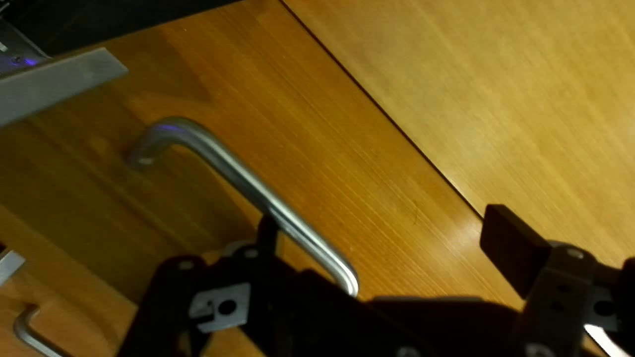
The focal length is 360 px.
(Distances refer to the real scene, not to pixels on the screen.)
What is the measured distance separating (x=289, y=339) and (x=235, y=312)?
27mm

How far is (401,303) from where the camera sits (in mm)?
95

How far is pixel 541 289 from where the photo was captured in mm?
91

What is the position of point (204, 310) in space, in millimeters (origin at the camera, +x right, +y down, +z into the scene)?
(-34, 40, 109)

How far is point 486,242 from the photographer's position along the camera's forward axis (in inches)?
6.22

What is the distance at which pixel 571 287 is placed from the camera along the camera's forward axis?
9.1cm

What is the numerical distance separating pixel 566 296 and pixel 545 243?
4.3cm

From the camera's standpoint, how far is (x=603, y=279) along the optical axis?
112 mm

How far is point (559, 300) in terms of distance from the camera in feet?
0.285

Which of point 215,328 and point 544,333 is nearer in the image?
point 544,333

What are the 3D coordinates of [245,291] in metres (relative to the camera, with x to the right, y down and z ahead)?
(-0.022, 0.035, 0.113)

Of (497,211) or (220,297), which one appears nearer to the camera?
(220,297)

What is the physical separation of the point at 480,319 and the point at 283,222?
0.260ft

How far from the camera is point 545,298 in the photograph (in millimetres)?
88

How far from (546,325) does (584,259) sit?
5.0cm

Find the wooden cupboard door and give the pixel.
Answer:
(338, 163)

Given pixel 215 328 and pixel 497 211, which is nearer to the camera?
pixel 215 328

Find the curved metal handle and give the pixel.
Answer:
(245,180)

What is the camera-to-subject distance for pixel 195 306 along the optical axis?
9.8 centimetres
